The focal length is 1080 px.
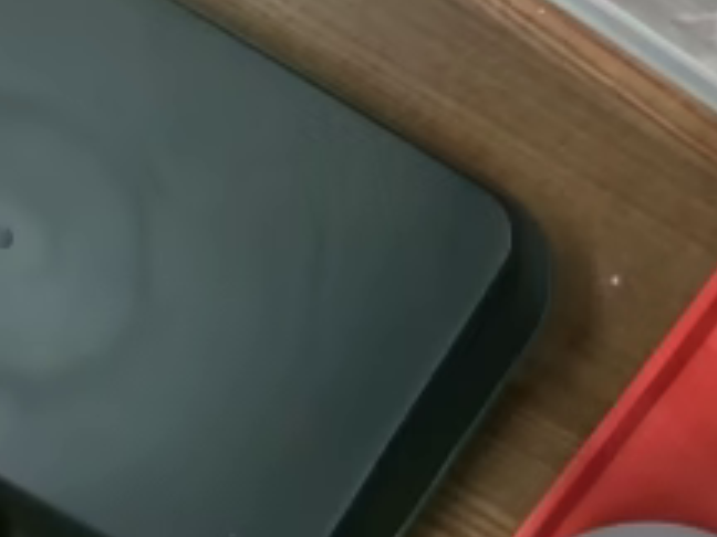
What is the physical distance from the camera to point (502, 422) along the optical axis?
313 mm

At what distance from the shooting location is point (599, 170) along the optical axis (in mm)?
290

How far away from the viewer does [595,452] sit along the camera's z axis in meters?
0.299

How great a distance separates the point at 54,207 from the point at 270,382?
7.7 cm

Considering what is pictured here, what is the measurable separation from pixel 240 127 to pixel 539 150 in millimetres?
81

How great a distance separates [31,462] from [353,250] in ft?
0.381

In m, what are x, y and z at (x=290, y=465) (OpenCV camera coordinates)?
(-0.019, 0.057, 0.324)

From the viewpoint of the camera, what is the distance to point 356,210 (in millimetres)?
300

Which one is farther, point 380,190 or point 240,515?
point 240,515

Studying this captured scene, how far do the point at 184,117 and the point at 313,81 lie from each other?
3.7cm

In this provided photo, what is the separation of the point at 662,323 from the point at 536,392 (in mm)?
41

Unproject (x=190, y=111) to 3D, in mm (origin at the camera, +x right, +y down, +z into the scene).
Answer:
(-44, -43, 300)

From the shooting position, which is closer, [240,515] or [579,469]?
[579,469]

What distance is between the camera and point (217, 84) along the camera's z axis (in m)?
0.297

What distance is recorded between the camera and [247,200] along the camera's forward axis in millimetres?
304

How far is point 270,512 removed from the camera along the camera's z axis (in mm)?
328

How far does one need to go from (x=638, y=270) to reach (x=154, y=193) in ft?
0.447

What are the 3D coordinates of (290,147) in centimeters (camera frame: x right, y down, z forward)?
(-1.8, -3.3, 29.8)

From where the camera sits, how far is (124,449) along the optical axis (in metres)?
0.329

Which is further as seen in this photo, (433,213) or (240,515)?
(240,515)

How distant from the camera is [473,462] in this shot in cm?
31.7
